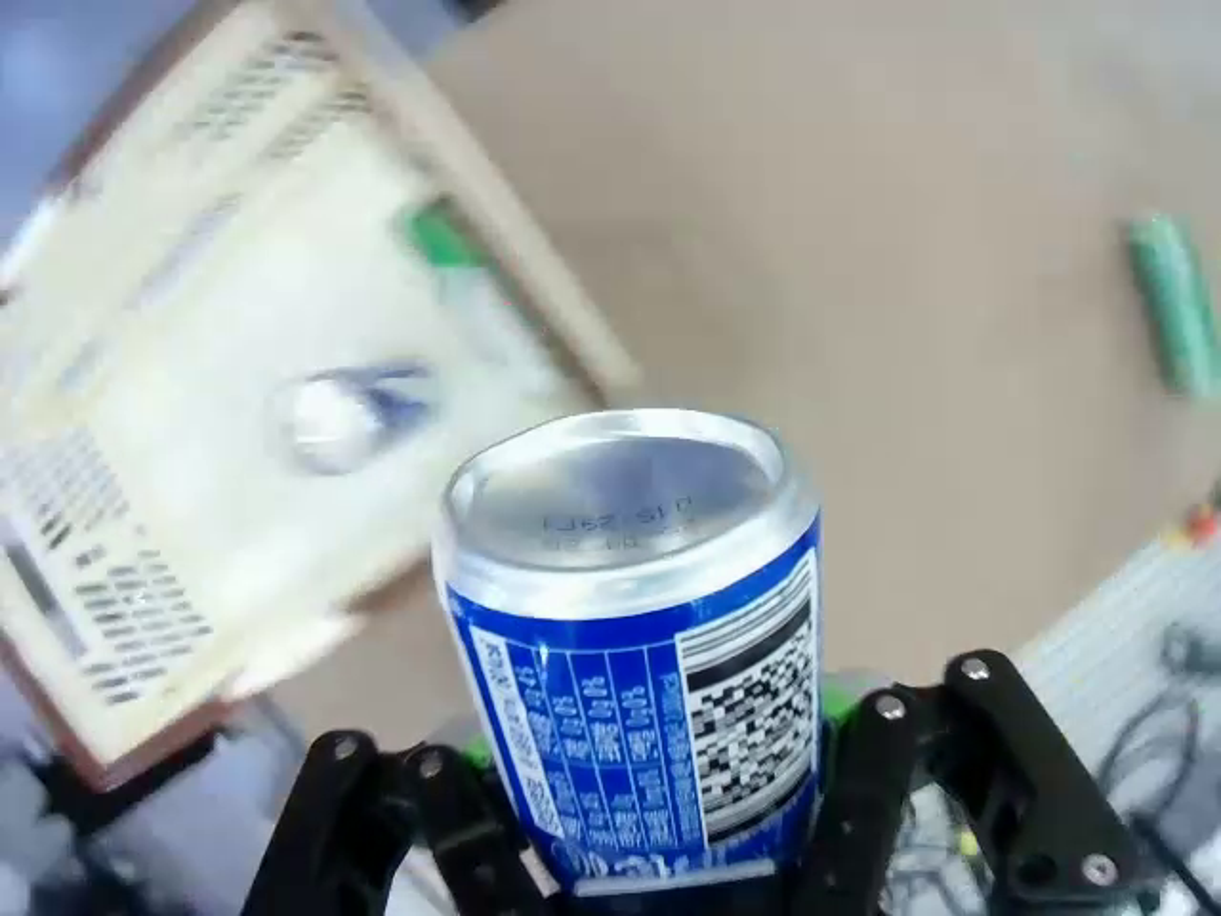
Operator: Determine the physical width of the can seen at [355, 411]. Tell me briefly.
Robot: Something like 6.3 cm.
